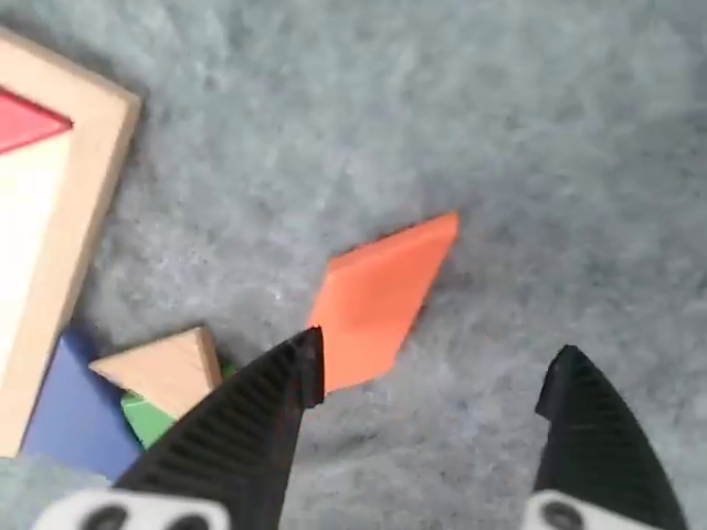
From the look of it, the square wooden tray near (85, 210) is 12.1 cm from the camera.
From the look of it, the orange parallelogram near (381, 296) is 13.1 cm from the camera.
From the look of it, the spot at (489, 33) is 10.9 cm from the camera.
From the look of it, the plain tan triangle near (160, 369) is 13.9 cm from the camera.
From the look of it, the blue-violet triangle near (69, 419) is 14.9 cm from the camera.
